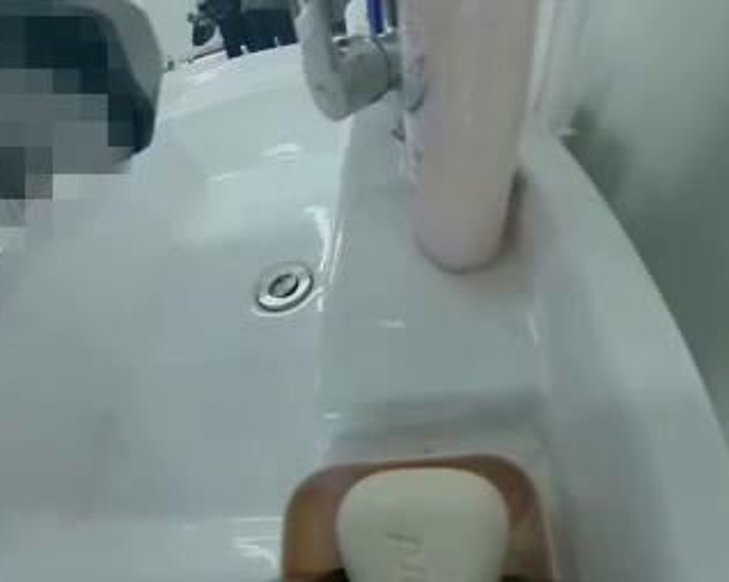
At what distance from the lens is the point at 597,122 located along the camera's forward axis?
352 mm

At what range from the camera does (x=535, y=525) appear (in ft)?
0.235

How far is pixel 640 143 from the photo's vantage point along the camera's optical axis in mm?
283

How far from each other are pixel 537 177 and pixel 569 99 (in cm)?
40.4

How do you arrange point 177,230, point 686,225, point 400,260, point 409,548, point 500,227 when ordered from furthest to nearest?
point 177,230 → point 686,225 → point 400,260 → point 500,227 → point 409,548

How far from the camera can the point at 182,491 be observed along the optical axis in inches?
9.30

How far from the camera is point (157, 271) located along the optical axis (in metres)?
0.446

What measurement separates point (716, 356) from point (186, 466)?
1.447 feet

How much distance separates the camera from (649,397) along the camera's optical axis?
6.4 cm

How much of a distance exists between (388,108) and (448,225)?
225 mm

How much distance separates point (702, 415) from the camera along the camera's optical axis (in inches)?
2.04

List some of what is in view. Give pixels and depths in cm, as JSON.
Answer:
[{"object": "pink dish", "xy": [303, 518], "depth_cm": 8.8}]

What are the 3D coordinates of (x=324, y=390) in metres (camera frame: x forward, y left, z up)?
(0.126, 0.016, -0.036)

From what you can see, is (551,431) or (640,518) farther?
(551,431)

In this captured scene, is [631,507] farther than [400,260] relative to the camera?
No

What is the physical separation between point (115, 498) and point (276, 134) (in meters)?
0.494

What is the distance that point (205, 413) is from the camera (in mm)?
284

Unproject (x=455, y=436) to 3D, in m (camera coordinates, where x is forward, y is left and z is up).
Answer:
(0.100, -0.028, -0.046)
